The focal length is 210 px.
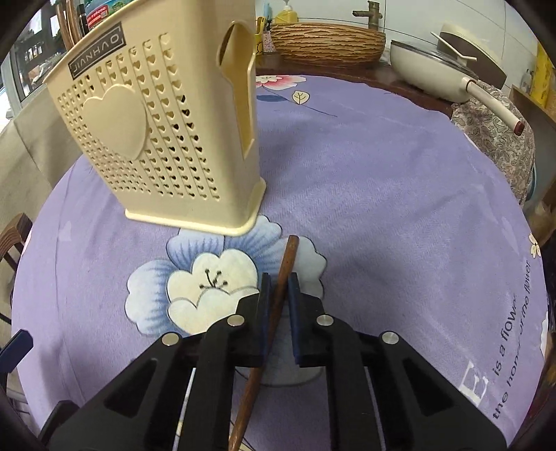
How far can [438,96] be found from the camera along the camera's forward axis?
14.41 inches

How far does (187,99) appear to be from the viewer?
0.071m

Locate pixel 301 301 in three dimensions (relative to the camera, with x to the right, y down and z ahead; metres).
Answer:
(0.011, 0.036, 0.093)

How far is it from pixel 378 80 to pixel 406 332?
57.5 centimetres

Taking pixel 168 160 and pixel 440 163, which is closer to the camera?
pixel 168 160

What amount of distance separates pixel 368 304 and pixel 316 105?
0.279m

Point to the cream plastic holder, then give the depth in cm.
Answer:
[163,139], 9.1 cm

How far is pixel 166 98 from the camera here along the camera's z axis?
0.070 m

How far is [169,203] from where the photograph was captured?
13.9cm

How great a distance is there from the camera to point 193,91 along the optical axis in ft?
0.222

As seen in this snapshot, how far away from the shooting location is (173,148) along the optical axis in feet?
0.322

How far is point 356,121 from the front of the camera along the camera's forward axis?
0.243m

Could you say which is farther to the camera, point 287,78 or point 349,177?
point 287,78

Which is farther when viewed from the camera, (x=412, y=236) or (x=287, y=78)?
(x=287, y=78)

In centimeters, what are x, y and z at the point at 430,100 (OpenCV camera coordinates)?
(39.2, -31.7, 37.4)

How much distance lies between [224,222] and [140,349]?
10.9 cm

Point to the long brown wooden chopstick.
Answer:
(282, 278)

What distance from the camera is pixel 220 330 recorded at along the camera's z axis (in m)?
0.072

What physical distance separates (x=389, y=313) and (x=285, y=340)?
6.4 cm
